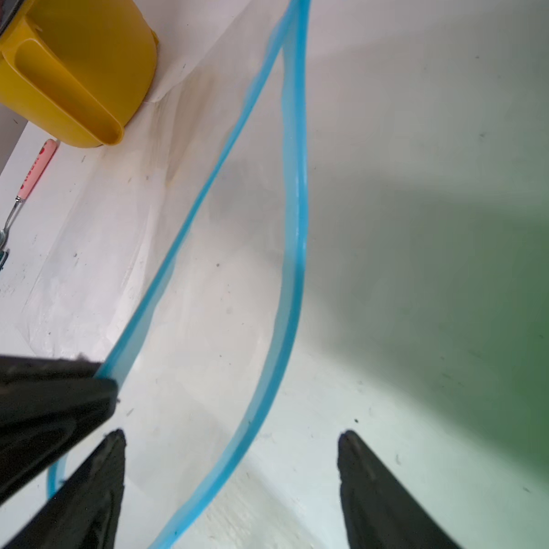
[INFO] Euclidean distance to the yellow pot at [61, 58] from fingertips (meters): 0.293
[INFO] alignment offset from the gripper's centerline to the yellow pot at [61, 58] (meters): 0.139 left, 0.120 up
